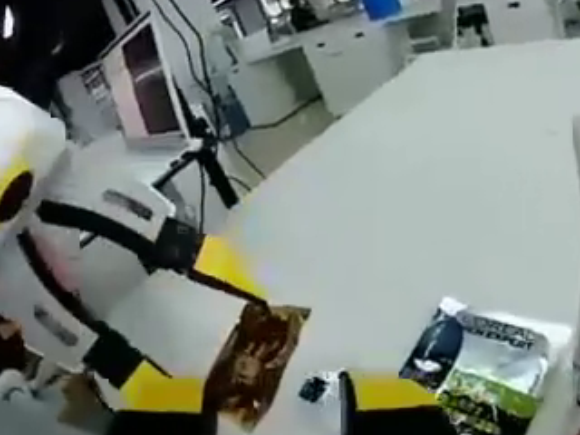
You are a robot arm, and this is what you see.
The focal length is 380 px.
Q: Camera-to-point at x=44, y=164 range?
A: roughly 12.5 centimetres
Q: What's the depth to the point at x=316, y=236?
A: roughly 49.4 centimetres
Q: What's the distance from my viewpoint to the point at x=260, y=218?
A: roughly 60.4 centimetres
Q: Along the viewing direction, how far away is the point at x=515, y=356?
A: roughly 23.3 centimetres
Q: distance from the point at x=260, y=218 to the point at x=537, y=269?
A: roughly 41.7 centimetres
Q: What's the camera depth reading for the point at x=537, y=269?
A: roughly 29.0 centimetres
Q: Checking: how far is the point at x=69, y=153 from my camera right now?
A: roughly 16.2 centimetres
